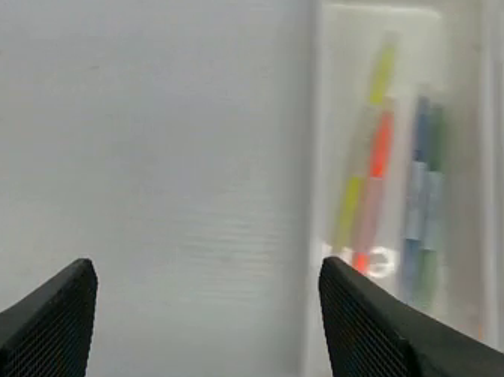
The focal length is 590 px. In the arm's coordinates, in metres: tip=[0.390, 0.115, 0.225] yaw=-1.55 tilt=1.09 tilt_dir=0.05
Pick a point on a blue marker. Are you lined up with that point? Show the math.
Blue marker: pixel (414, 221)
Where the gripper would land, going straight down: (230, 292)
Error right in the image ≈ 0.112 m
Error up in the image ≈ 0.042 m
Image right, in the arm's axes = (cos(yaw), sin(yaw)) = (cos(-1.55), sin(-1.55)) = (0.021, -1.000)
Image up, in the arm's axes = (-sin(yaw), cos(yaw)) = (1.000, 0.021)
Move = error right * image right + error up * image up = 0.112 * (0.021, -1.000) + 0.042 * (1.000, 0.021) = (0.044, -0.111) m
New position = tip + move = (0.390, 0.115) + (0.044, -0.111) = (0.434, 0.004) m
Distance to move = sqrt(0.044^2 + (-0.111)^2) = 0.119 m
Lined up (within 0.02 m)? 0.119 >= 0.02, so no
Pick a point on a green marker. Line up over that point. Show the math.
Green marker: pixel (437, 120)
Where the gripper would land, going straight down: (230, 292)
Error right in the image ≈ 0.130 m
Error up in the image ≈ 0.105 m
Image right, in the arm's axes = (cos(yaw), sin(yaw)) = (cos(-1.55), sin(-1.55)) = (0.021, -1.000)
Image up, in the arm's axes = (-sin(yaw), cos(yaw)) = (1.000, 0.021)
Move = error right * image right + error up * image up = 0.130 * (0.021, -1.000) + 0.105 * (1.000, 0.021) = (0.108, -0.128) m
New position = tip + move = (0.390, 0.115) + (0.108, -0.128) = (0.498, -0.013) m
Distance to move = sqrt(0.108^2 + (-0.128)^2) = 0.167 m
Lined up to begin with (within 0.02 m)? 0.167 >= 0.02, so no
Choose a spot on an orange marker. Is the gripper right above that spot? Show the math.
Orange marker: pixel (367, 217)
Where the gripper would land, going straight down: (230, 292)
Error right in the image ≈ 0.084 m
Error up in the image ≈ 0.045 m
Image right, in the arm's axes = (cos(yaw), sin(yaw)) = (cos(-1.55), sin(-1.55)) = (0.021, -1.000)
Image up, in the arm's axes = (-sin(yaw), cos(yaw)) = (1.000, 0.021)
Move = error right * image right + error up * image up = 0.084 * (0.021, -1.000) + 0.045 * (1.000, 0.021) = (0.047, -0.083) m
New position = tip + move = (0.390, 0.115) + (0.047, -0.083) = (0.437, 0.032) m
Distance to move = sqrt(0.047^2 + (-0.083)^2) = 0.095 m
Lined up (within 0.02 m)? 0.095 >= 0.02, so no
